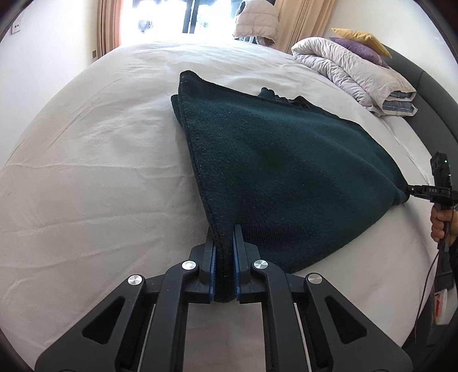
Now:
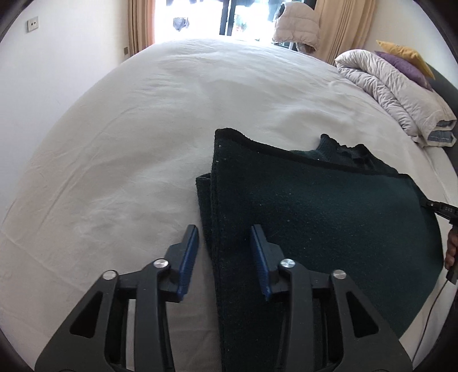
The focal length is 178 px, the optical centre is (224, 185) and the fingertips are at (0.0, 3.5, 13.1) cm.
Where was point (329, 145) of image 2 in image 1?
[268, 93]
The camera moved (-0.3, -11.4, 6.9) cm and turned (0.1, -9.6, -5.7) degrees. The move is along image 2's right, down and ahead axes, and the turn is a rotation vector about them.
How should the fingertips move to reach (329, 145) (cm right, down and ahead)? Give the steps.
Match in image 1: (268, 93)
Lens distortion: too large to triangulate
Depth by eye ≈ 23.0 cm
Right of the camera ≈ 15.8 cm
Down from the camera ≈ -5.9 cm
Offset = (right, down, depth) - fingertips = (15.8, -5.9, 23.0) - (0.0, 3.5, 13.1) = (15.8, -9.4, 9.9) cm
Would closing now pinch that exact spot? no
